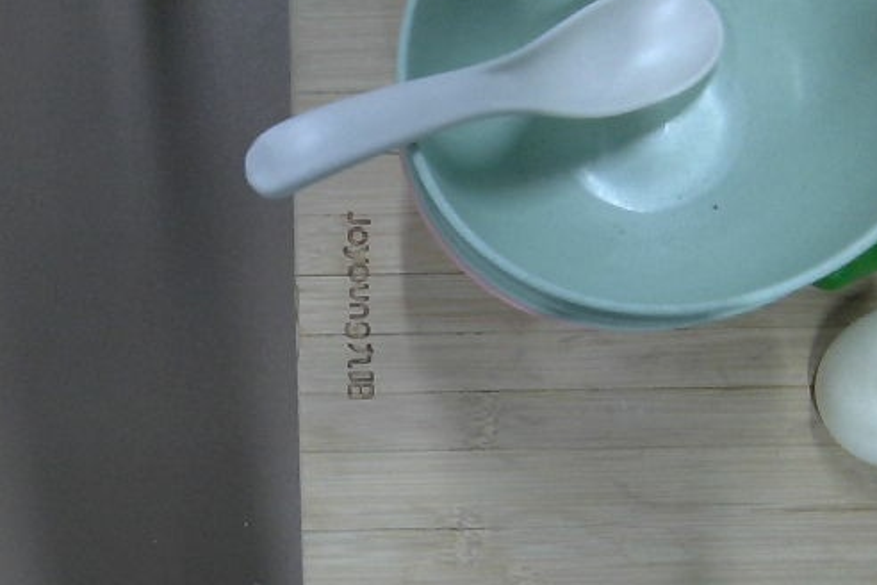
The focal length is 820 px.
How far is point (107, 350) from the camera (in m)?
0.325
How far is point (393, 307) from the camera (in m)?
0.314
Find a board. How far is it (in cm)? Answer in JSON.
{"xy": [535, 480], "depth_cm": 31.8}
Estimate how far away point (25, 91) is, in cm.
32.1
